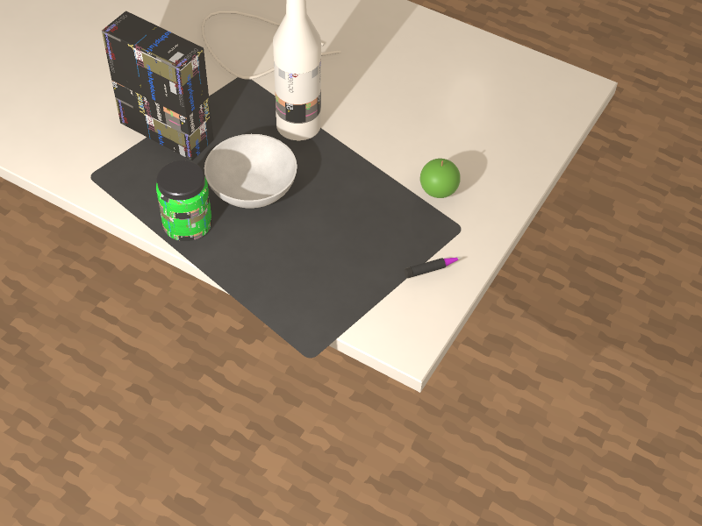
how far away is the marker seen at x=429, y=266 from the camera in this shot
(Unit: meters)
Roughly 1.64 meters.
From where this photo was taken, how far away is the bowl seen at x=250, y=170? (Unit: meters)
Roughly 1.77 meters.
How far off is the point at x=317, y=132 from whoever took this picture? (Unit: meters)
Roughly 1.83 meters.
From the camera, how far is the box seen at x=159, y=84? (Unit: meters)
Roughly 1.69 meters.
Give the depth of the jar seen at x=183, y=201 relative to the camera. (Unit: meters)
Roughly 1.61 meters.
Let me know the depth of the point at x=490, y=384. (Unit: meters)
Roughly 2.61 meters.
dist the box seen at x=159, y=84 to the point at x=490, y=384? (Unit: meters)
Roughly 1.26 meters.
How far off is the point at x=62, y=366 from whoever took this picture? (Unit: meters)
Roughly 2.61 meters.
